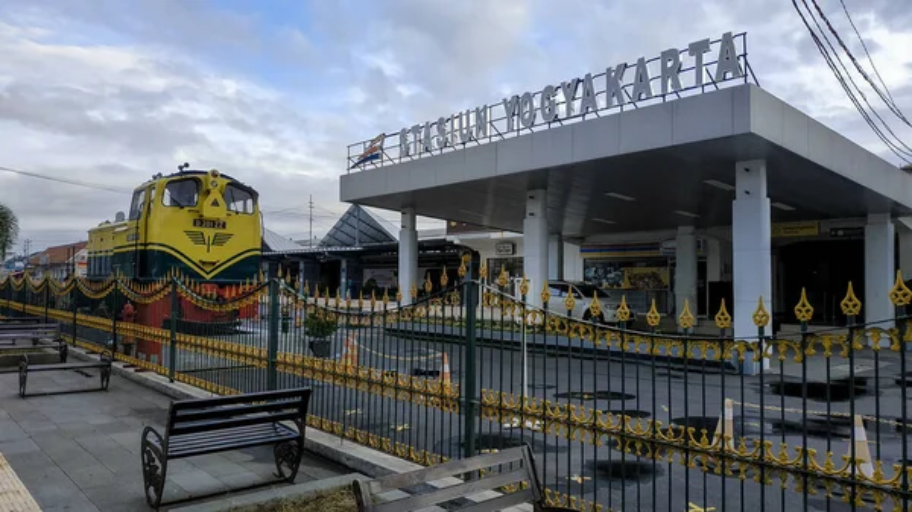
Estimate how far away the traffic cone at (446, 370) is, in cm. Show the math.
Opposite edges: (443, 352), (446, 384)
True size ≈ 28.7 cm
Size in pixels = √((446 - 443)² + (384 - 352)²) = 32 px
Focal length ≈ 620 px
Depth = focal length × true size / size in pixels = 620 × 28.7 / 32 = 556.1 cm
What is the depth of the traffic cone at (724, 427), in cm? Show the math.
Opposite edges: (725, 398), (725, 448)
True size ≈ 31.5 cm
Size in pixels = 448 - 398 = 50 px
Depth = focal length × true size / size in pixels = 620 × 31.5 / 50 = 390.6 cm
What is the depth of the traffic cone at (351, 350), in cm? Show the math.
Opposite edges: (352, 335), (349, 365)
True size ≈ 30.8 cm
Size in pixels = √((352 - 349)² + (365 - 335)²) = 30 px
Depth = focal length × true size / size in pixels = 620 × 30.8 / 30 = 636.5 cm
